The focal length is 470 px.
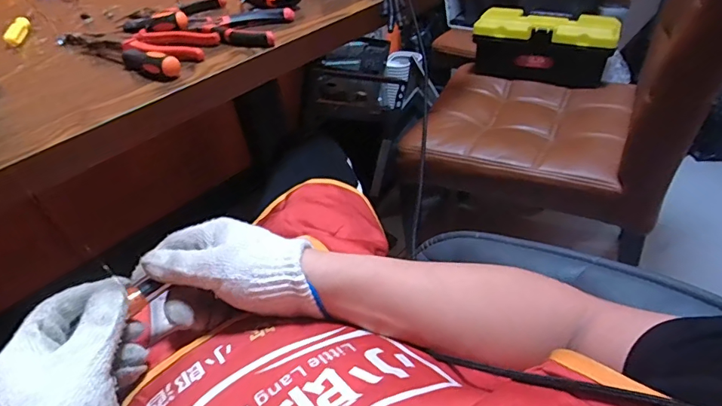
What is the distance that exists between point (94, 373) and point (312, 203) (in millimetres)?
334

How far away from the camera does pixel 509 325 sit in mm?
354

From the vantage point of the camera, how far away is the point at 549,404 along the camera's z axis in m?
0.237

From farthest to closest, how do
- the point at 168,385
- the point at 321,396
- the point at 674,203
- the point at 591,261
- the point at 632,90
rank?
the point at 674,203 → the point at 632,90 → the point at 591,261 → the point at 168,385 → the point at 321,396

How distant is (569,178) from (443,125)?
292 mm

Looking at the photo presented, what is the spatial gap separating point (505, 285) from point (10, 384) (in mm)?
349

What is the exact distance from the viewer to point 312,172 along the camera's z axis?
2.561ft

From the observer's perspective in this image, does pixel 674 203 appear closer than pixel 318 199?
No

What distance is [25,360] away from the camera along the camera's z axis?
309 mm

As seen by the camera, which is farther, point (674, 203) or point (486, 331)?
point (674, 203)

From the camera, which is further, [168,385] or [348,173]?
[348,173]

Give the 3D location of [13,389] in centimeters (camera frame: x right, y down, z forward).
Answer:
(-21.7, 11.7, 29.6)

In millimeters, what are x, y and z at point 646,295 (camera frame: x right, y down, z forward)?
(260, 84, 418)

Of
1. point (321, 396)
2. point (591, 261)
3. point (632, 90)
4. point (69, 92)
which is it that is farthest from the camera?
point (632, 90)

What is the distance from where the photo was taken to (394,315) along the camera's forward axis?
36.7 cm

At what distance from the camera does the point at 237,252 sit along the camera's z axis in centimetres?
35.6

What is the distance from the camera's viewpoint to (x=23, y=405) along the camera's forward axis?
0.290 metres

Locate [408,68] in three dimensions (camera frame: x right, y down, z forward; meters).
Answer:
(0.151, -0.426, 1.461)

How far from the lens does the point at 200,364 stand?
1.135 feet

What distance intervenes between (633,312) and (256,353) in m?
0.288

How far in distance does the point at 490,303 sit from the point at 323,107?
2.965 ft

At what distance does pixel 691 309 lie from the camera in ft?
1.280

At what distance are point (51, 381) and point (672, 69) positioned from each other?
0.686 m
